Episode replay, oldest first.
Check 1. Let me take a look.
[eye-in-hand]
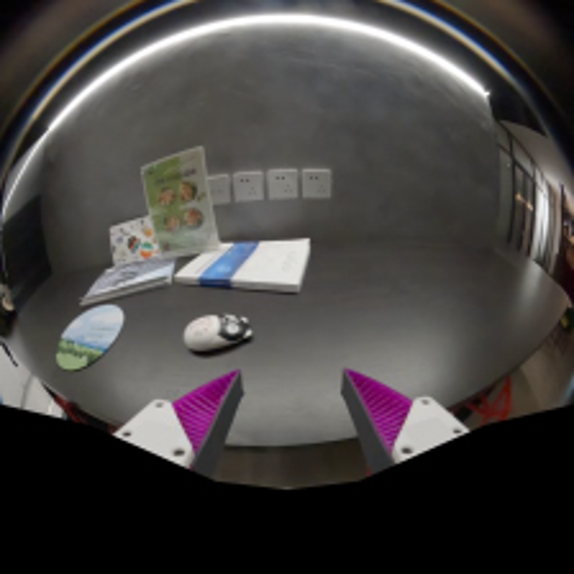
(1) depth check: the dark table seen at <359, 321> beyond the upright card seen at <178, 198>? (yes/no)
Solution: no
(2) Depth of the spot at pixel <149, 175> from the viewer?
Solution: around 0.506 m
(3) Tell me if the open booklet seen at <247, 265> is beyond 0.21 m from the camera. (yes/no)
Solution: yes
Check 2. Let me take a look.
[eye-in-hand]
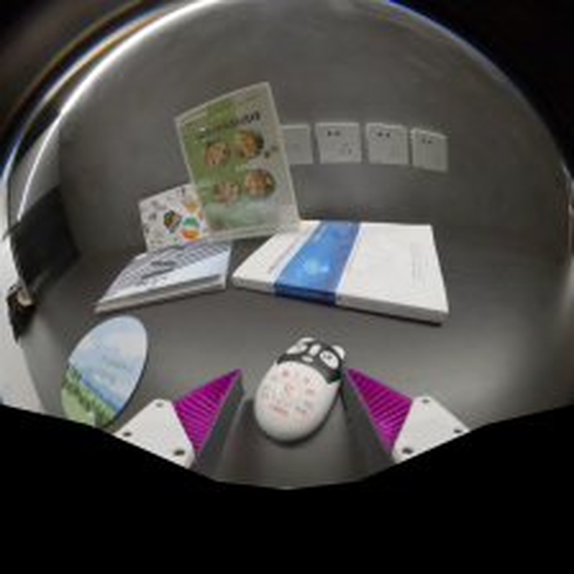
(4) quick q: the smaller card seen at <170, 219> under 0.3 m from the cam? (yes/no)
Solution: no
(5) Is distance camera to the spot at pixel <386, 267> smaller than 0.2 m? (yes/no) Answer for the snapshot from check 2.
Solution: no
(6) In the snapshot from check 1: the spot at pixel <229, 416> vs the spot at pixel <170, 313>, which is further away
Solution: the spot at pixel <170, 313>
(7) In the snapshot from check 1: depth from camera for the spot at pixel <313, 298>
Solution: around 0.430 m
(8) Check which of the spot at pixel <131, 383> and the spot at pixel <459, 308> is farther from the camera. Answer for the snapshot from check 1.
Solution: the spot at pixel <459, 308>
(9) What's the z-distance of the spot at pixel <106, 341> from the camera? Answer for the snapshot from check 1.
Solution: around 0.309 m
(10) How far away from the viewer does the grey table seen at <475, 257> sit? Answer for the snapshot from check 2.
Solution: around 0.324 m
